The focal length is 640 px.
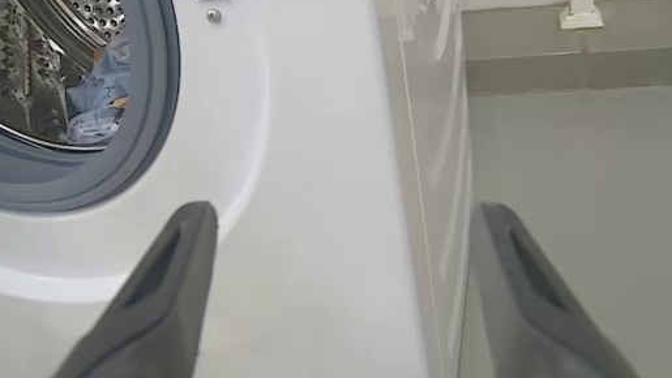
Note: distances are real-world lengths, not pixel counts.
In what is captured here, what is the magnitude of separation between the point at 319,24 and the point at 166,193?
0.193 m

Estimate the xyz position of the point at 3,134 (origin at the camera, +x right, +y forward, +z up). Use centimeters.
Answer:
(-29.7, 56.3, 4.8)

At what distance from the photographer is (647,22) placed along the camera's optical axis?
1.061 m

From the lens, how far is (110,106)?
562 millimetres

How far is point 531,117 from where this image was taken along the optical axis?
1022 millimetres

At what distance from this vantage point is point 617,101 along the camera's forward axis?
101.1 cm

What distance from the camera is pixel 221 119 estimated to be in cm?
41.0

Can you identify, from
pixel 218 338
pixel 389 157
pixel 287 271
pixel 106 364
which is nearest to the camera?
pixel 106 364

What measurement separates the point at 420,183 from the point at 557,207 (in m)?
0.453

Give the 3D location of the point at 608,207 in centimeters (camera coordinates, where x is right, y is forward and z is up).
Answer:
(34.4, 82.1, -2.3)

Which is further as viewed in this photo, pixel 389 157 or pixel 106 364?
pixel 389 157

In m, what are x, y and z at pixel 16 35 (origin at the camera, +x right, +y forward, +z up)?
(-0.370, 0.717, 0.177)

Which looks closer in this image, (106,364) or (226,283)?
(106,364)

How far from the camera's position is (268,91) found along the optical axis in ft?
1.223

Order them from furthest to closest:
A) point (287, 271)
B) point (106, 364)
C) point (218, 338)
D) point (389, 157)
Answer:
point (218, 338) > point (287, 271) > point (389, 157) > point (106, 364)

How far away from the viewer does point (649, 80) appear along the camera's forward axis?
1016 millimetres

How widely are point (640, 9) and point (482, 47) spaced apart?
0.292 metres

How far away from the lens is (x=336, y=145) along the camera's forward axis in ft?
1.245

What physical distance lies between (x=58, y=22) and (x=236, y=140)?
0.442 metres

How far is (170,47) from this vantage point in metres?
0.389

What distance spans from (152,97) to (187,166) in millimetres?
56

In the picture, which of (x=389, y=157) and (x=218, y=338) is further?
(x=218, y=338)

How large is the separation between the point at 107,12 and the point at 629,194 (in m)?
0.683
